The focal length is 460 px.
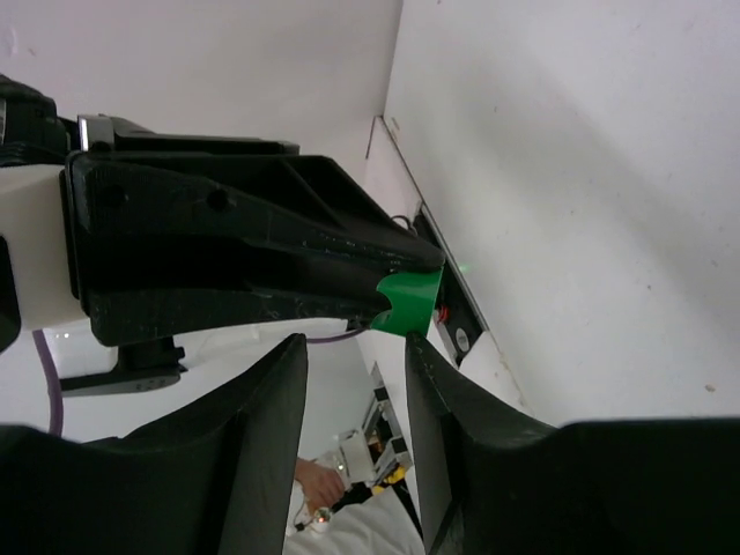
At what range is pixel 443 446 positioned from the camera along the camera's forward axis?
0.214 ft

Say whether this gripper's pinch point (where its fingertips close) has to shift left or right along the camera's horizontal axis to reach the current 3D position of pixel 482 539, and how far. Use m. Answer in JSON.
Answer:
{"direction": "right", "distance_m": 0.019}

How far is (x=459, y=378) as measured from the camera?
0.332ft

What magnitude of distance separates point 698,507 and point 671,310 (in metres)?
0.310

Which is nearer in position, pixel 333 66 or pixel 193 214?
pixel 193 214

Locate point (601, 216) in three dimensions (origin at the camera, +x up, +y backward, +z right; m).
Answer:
(0.046, -0.329, 0.166)

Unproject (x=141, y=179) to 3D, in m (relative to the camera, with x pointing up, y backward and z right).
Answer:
(0.032, -0.143, -0.072)

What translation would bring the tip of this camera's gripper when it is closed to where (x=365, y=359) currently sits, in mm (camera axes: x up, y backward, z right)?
(-172, -970, -10)

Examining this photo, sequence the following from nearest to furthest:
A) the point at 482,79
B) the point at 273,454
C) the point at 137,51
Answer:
the point at 273,454 → the point at 482,79 → the point at 137,51

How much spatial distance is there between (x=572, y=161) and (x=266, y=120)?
46.5 centimetres

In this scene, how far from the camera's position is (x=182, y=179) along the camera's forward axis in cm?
14.6

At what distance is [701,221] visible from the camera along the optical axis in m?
0.259

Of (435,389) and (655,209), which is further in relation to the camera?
(655,209)

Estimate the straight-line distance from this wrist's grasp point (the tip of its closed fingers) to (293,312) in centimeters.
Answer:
3.4

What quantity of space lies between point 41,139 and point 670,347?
36.6cm

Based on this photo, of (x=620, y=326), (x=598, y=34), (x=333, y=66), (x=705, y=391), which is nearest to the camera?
(x=705, y=391)

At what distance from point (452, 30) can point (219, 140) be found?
1.229 ft

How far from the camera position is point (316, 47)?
59.1 centimetres

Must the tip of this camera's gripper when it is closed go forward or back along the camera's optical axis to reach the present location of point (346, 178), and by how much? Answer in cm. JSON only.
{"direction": "forward", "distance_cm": 4.6}

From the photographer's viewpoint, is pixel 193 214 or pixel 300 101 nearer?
pixel 193 214

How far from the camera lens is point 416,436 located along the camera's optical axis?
0.339ft

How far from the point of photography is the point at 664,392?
0.307 meters

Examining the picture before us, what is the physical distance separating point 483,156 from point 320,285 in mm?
343

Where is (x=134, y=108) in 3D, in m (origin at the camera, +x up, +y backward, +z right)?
(0.223, -0.583, -0.306)

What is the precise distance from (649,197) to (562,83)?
112mm

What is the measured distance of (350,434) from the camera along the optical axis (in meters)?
1.201

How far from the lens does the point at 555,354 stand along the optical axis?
16.27 inches
